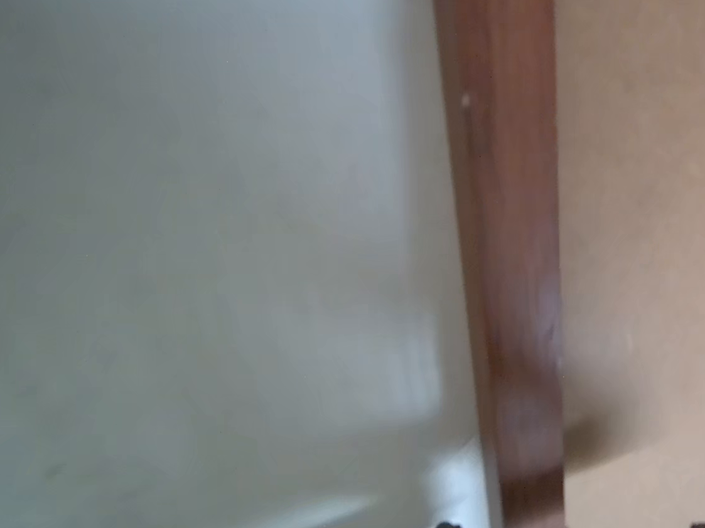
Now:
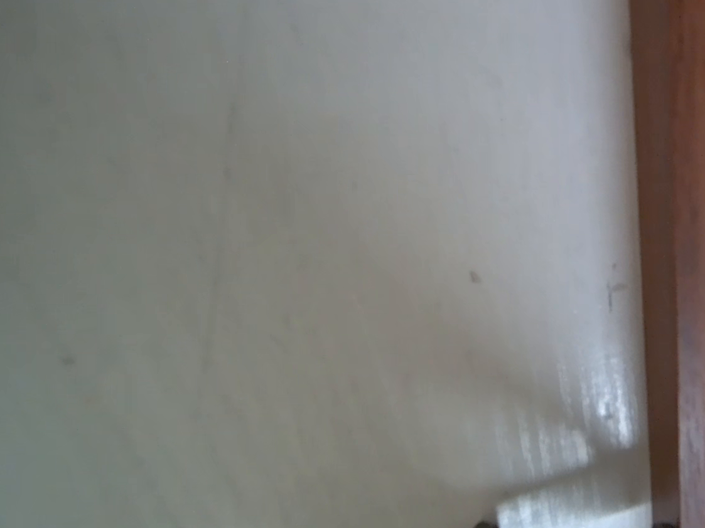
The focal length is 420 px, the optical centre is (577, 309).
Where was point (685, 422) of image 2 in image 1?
moved
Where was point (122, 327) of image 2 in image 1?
out of view
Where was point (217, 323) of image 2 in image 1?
out of view
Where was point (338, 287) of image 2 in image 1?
out of view
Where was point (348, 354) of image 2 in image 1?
out of view
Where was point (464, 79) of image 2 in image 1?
out of view
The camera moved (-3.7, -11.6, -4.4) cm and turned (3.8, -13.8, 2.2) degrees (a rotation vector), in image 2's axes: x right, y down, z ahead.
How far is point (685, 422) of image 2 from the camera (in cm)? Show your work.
In image 1: it moved, so can't triangulate
Depth ~ 8.3 cm
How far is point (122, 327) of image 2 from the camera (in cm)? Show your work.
In image 1: out of view, so can't triangulate
Depth ~ 6.7 cm
